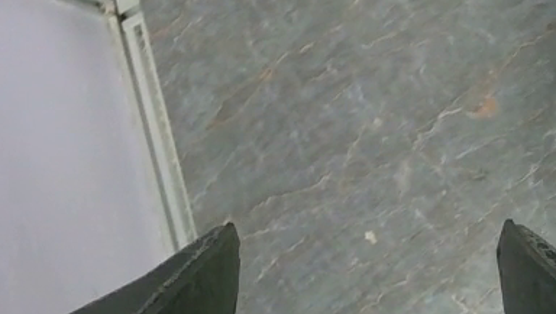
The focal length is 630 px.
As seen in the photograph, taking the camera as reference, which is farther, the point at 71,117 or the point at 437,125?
the point at 71,117

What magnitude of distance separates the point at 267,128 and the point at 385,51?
115 millimetres

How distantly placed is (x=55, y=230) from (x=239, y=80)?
0.18m

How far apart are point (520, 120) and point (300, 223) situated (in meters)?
0.18

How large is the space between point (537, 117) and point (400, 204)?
115 millimetres

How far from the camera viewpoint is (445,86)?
439mm

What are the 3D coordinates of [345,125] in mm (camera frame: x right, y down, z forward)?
(53, -24, 477)

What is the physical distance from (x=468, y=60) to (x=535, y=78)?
4.9cm

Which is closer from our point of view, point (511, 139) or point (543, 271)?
point (543, 271)

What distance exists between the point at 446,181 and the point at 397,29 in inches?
4.71

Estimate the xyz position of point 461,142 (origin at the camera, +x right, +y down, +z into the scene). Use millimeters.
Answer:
(130, -10, 430)

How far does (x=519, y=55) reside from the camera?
1.356ft

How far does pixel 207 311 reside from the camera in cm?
12.1

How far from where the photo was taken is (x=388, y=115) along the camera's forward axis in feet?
1.51

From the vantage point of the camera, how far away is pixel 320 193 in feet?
1.59

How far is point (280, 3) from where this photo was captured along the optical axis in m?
0.51

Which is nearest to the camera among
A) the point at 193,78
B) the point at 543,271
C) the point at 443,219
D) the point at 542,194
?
the point at 543,271

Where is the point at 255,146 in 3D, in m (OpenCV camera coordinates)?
(-0.016, -0.008, 0.516)

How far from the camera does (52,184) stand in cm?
53.4

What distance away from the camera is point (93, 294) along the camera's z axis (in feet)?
1.73

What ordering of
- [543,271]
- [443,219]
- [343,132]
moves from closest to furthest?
[543,271] → [443,219] → [343,132]

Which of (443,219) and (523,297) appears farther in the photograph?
(443,219)

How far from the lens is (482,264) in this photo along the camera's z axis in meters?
0.42
